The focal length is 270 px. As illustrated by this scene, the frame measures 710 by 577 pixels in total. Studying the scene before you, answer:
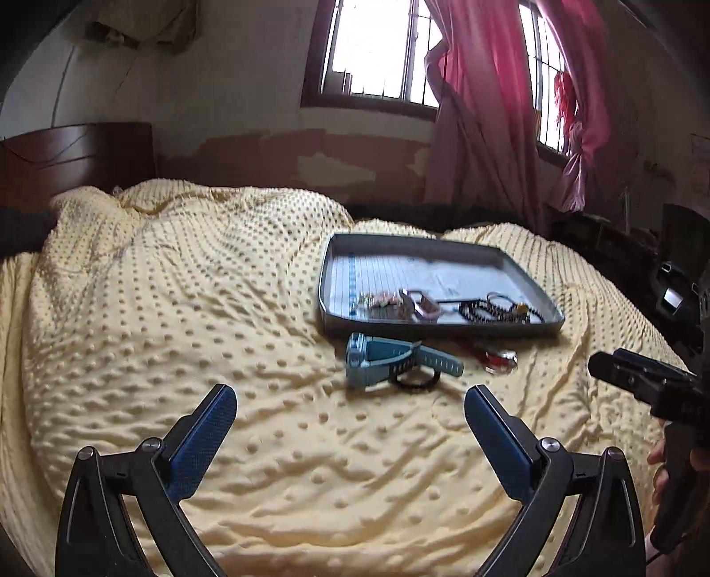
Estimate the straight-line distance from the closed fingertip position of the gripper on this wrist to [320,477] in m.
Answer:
0.077

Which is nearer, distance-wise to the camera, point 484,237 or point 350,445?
point 350,445

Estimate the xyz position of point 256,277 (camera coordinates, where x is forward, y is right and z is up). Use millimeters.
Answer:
(340, -122, 42)

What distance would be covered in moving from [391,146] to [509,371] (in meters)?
1.191

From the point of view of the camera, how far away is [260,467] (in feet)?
0.476

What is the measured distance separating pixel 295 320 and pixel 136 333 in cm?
17.7

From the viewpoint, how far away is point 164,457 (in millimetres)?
57

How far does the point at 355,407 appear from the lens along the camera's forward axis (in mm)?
212

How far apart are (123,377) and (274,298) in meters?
0.199

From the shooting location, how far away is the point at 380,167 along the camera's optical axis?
1.161 m

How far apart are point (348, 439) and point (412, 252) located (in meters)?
0.393

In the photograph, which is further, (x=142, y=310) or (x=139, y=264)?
(x=139, y=264)

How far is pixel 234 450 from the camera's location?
14.9 centimetres

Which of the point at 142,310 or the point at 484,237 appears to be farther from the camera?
the point at 484,237

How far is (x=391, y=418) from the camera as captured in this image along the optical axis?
201 mm

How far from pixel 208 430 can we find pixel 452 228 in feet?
3.975

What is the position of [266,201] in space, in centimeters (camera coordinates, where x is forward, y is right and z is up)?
(63.1, -21.2, 27.3)

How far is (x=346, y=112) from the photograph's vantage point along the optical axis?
3.400 feet

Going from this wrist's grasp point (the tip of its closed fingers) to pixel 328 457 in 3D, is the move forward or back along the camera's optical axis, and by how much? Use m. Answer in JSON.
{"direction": "forward", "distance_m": 0.033}

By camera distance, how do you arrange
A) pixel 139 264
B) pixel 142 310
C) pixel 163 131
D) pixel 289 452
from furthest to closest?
pixel 163 131 → pixel 139 264 → pixel 142 310 → pixel 289 452

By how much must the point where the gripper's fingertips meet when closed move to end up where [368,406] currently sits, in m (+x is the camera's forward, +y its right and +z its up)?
(0.084, 0.015, -0.044)

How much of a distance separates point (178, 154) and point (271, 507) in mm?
1641

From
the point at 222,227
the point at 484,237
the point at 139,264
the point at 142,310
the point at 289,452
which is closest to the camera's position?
the point at 289,452

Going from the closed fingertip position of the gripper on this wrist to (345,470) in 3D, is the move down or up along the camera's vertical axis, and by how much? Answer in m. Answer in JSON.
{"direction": "down", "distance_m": 0.070}

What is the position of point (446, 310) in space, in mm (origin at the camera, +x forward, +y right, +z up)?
(365, 134, 0)

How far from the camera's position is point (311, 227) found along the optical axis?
0.555 metres

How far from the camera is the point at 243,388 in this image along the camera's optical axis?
7.68 inches
